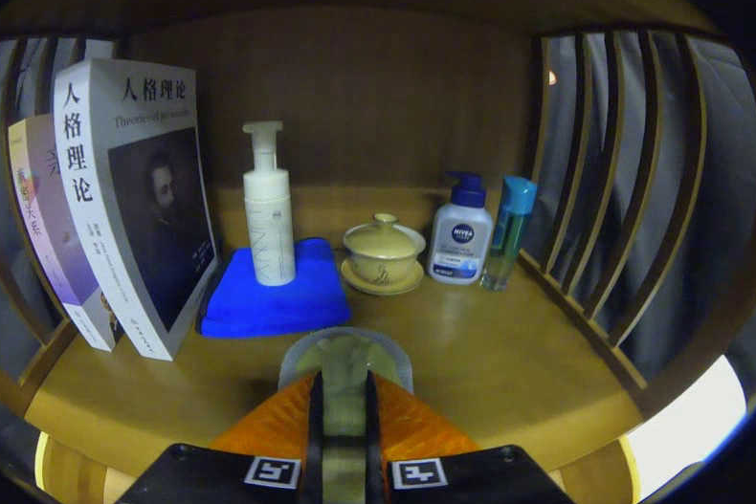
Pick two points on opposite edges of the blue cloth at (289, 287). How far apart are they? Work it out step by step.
True span ≈ 12.5 cm
Endpoints: (209, 299), (340, 280)
Span in pixels = √((340 − 209)² + (299 − 280)²) = 132 px
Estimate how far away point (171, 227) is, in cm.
23.4
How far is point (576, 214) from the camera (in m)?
0.27
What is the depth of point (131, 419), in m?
0.15
